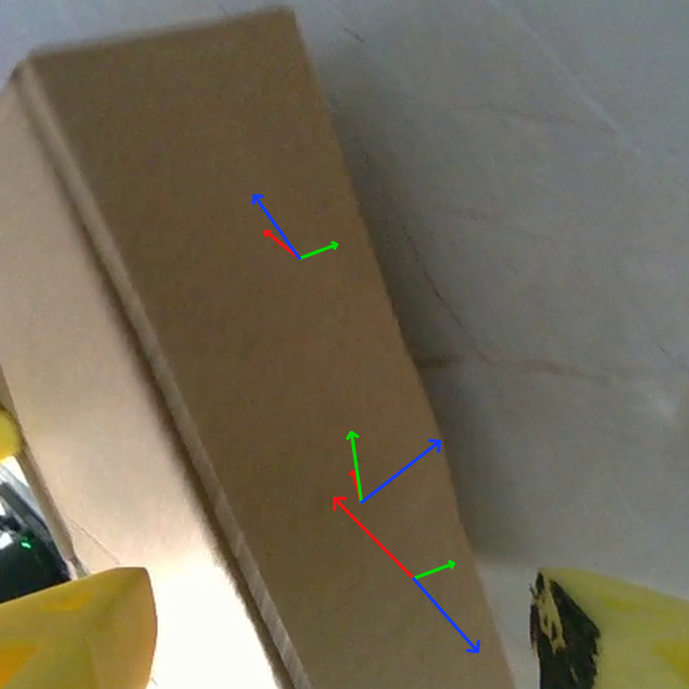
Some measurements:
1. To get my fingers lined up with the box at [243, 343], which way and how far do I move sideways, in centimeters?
1.5 centimeters to the left
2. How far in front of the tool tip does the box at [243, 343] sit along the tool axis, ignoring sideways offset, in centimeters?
1.7 centimeters
